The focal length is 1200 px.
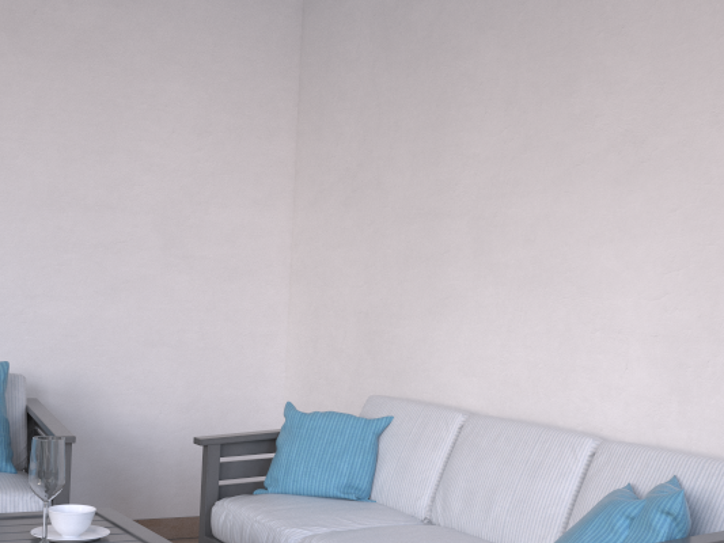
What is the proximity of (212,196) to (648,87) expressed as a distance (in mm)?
2413

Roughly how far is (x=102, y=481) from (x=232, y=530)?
132cm

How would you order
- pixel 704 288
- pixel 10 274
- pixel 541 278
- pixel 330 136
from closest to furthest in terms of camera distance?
pixel 704 288, pixel 541 278, pixel 10 274, pixel 330 136

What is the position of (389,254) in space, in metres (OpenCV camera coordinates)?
(0.11, -0.07, 4.89)

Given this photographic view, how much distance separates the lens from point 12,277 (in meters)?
5.04

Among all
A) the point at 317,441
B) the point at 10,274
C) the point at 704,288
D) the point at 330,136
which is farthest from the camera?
the point at 330,136

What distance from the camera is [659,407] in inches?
138

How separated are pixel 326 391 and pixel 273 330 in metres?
0.49

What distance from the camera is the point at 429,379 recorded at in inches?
180

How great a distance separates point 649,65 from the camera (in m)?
3.63

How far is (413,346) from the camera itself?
4693mm

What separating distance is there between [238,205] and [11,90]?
1108 millimetres

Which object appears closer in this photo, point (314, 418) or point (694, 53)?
point (694, 53)

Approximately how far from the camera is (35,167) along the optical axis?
16.7 feet

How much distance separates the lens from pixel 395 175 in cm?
488

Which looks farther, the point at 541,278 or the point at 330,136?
the point at 330,136

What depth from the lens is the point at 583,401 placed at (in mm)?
3801

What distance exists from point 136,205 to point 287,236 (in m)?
0.74

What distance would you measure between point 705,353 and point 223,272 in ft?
8.80

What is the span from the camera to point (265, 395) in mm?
5608

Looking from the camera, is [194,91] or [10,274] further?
[194,91]

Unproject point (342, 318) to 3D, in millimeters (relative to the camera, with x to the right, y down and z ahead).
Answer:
(-82, 203, 5198)

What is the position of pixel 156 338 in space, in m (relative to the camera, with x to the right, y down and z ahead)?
(-0.91, 0.30, 5.35)
